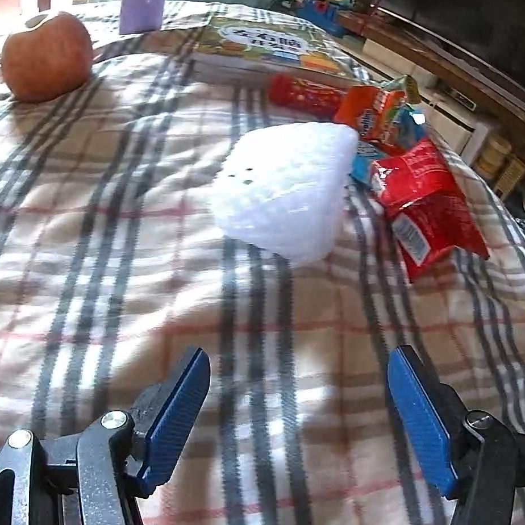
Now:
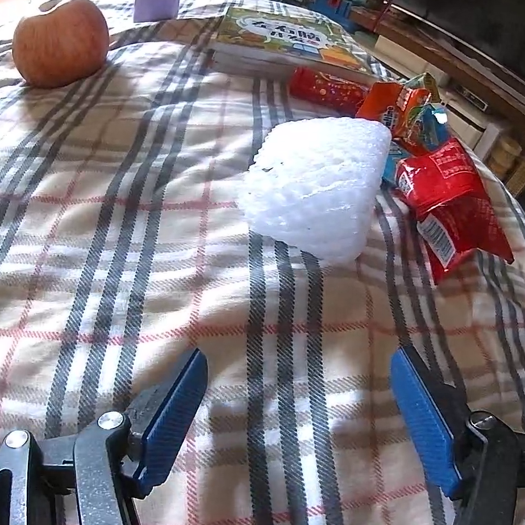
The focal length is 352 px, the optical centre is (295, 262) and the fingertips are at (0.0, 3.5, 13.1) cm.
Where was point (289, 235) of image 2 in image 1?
[256, 238]
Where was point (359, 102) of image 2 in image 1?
[337, 106]
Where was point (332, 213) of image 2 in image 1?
[293, 215]
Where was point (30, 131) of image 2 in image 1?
[19, 145]
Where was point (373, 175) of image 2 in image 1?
[333, 177]
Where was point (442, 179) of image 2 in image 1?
[413, 179]
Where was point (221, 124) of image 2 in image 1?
[200, 133]
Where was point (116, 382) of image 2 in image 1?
[96, 378]
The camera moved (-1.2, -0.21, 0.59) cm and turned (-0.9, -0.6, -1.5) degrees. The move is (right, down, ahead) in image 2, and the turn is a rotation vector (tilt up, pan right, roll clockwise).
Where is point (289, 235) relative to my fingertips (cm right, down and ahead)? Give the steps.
Same point in image 1: (256, 238)
Lens distortion: small
Corrected for the turn = (256, 238) rotated by (0.9, 0.6, 1.5) degrees = (260, 232)
Parallax in x = 260 - 289 = -29 px
Pixels from centre = 260 - 295 = -35 px
Depth = (focal length * move right - pixels from centre * move ahead) / parallax = (352 * (-1.2) - (-35) * 0.59) / (-29) = (-422.4 - (-20.65)) / (-29) = -401.75 / (-29) = 13.9 cm
Right of the camera = (x - centre x) * depth / focal length = (289 - 295) * 13.9 / 352 = -0.2 cm
Down from the camera = (y - centre y) * depth / focal length = (235 - 262) * 13.9 / 352 = -1.1 cm
Offset = (right, down, depth) - fingertips = (-0.2, -1.1, 13.9) - (0.0, 3.5, 13.1) = (-0.2, -4.6, 0.8) cm
Between the fingers? no
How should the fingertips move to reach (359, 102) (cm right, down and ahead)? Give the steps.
Same point in image 1: (337, 106)
Lens distortion: too large to triangulate
Depth ~ 28.0 cm
Right of the camera ~ 5.6 cm
Down from the camera ~ -13.9 cm
Offset = (right, down, depth) - fingertips = (5.6, -13.9, 28.0) - (0.0, 3.5, 13.1) = (5.6, -17.4, 14.9) cm
Between the fingers? no
